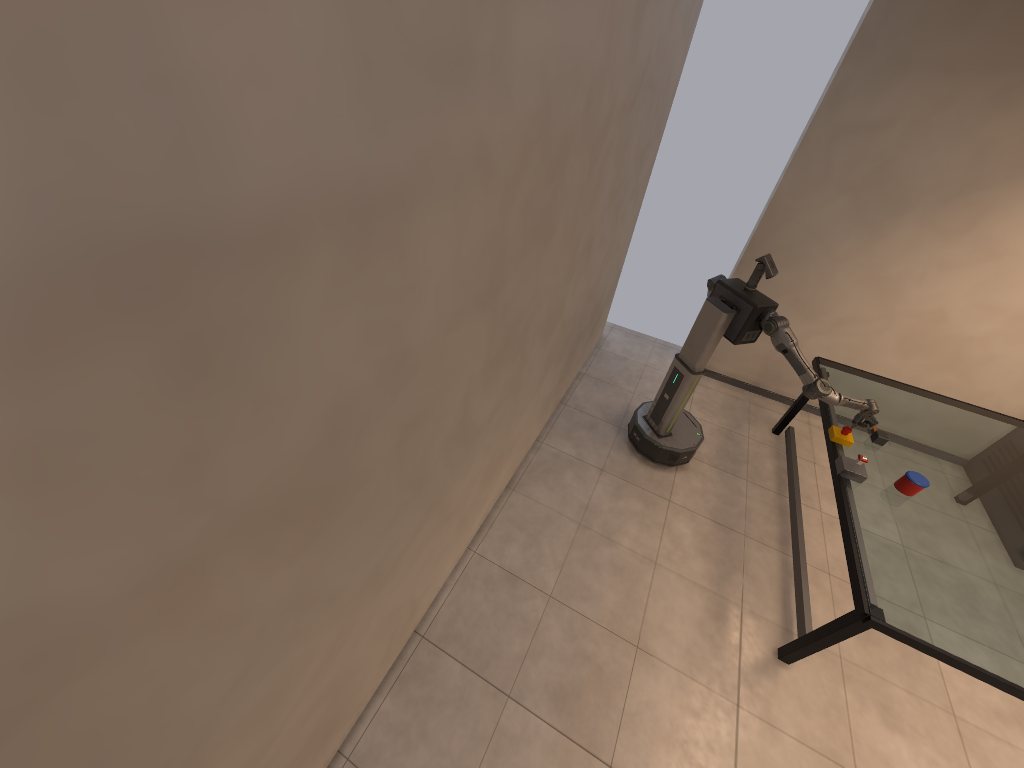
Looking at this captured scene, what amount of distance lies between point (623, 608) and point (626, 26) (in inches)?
117.50

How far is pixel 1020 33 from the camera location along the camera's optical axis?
2168 mm

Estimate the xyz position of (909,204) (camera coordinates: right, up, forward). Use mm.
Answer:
(2899, 1309, 2749)

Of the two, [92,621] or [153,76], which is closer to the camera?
[153,76]

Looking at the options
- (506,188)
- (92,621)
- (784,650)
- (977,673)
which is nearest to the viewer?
(92,621)

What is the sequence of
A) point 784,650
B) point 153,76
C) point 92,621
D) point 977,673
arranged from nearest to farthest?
point 153,76, point 92,621, point 977,673, point 784,650

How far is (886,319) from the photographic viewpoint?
125.34 inches

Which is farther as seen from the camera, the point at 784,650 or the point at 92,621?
the point at 784,650

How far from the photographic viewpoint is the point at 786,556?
267.8 centimetres

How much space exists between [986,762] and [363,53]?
3.884m

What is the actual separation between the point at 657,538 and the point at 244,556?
2587mm

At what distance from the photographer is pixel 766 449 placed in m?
3.442

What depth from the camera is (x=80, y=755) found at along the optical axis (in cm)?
63.4

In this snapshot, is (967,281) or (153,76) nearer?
(153,76)

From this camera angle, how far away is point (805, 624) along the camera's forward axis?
2200mm

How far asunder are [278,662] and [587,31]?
86.36 inches

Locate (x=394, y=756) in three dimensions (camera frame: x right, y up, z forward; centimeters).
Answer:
(-54.5, -172.9, 174.9)

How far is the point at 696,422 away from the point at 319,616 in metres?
3.043

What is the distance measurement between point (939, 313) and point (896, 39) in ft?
6.527

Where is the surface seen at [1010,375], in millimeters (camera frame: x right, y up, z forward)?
(3988, 68, 3016)

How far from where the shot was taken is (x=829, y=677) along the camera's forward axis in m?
2.150

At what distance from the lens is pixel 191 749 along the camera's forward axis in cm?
86.9

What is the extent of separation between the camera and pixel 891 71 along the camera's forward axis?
245.4 cm
